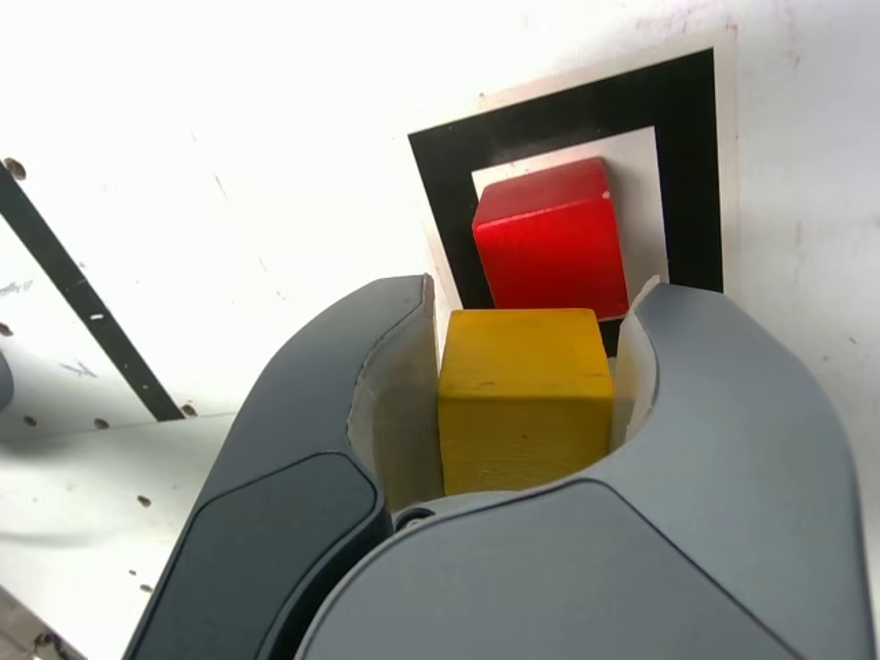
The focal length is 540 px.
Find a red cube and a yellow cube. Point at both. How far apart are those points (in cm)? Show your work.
Red cube: pixel (545, 230), depth ≈ 15.6 cm
Yellow cube: pixel (520, 436), depth ≈ 12.0 cm
Gap in the image plane ≈ 5.4 cm
Depth gap = 15.6 - 12.0 = 3.6 cm
Distance = √(gap in the image plane² + depth gap²) = √(5.4² + 3.6²) = 6.5 cm
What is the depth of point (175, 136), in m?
0.202
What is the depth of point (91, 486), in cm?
34.7
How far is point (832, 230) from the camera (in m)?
0.178
